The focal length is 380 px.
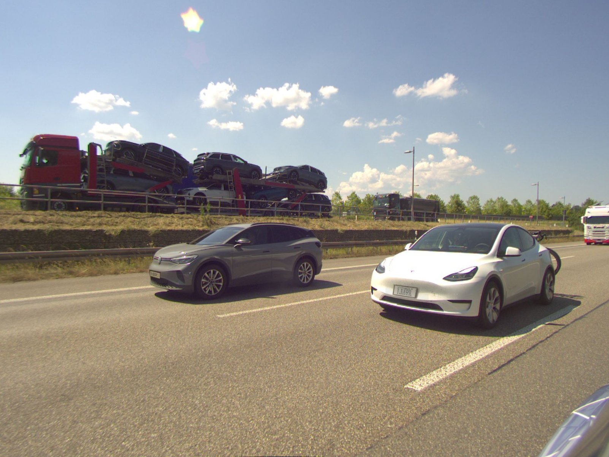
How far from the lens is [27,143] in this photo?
16269 mm

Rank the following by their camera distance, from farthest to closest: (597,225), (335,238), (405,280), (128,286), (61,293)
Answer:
(597,225) → (335,238) → (128,286) → (61,293) → (405,280)

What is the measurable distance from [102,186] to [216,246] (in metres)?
13.4

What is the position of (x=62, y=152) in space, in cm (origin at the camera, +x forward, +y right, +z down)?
(1692, -1126, -341)

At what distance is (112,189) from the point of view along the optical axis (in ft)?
53.6

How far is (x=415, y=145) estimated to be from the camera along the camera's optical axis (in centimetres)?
3346

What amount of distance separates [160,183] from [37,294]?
12758 millimetres

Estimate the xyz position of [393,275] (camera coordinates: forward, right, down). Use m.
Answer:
(6.51, 1.49, 0.76)

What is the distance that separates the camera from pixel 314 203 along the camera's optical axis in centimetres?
2860

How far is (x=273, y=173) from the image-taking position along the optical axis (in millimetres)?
25854

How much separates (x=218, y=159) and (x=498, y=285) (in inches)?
763

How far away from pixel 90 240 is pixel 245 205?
13.0 metres

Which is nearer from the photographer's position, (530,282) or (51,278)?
(530,282)

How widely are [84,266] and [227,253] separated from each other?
247 inches

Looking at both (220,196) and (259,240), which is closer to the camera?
(259,240)

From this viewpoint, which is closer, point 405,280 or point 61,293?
point 405,280

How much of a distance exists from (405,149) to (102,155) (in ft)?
81.4

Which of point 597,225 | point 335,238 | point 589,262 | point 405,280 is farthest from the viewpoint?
point 597,225

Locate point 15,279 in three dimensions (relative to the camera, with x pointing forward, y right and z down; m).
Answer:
(9.82, -7.87, 1.33)

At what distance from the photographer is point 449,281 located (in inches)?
229

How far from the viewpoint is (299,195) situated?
90.1 feet

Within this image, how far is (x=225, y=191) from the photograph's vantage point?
23285 mm

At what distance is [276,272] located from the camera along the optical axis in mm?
9018
